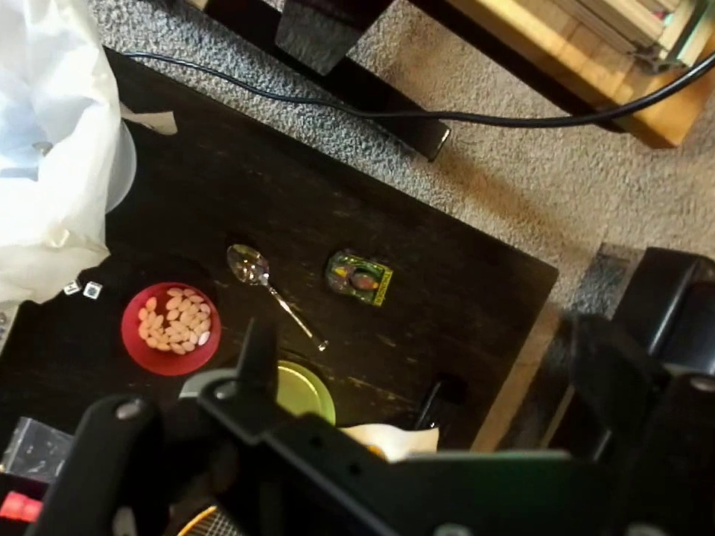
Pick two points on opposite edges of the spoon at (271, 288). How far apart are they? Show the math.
Real size ≈ 18.9 cm
Edge pixels: (230, 247), (327, 344)
Size in the image = √((327 - 230)² + (344 - 247)²) = 137 px
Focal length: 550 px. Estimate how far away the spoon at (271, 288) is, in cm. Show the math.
Depth = focal length · real size / size in the image = 550 · 18.9 / 137 = 75.9 cm
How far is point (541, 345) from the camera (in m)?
1.275
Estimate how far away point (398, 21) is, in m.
1.091
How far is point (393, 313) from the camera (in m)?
0.770
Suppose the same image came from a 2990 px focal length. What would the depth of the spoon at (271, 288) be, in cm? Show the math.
Depth = focal length · real size / size in the image = 2990 · 18.9 / 137 = 412.5 cm
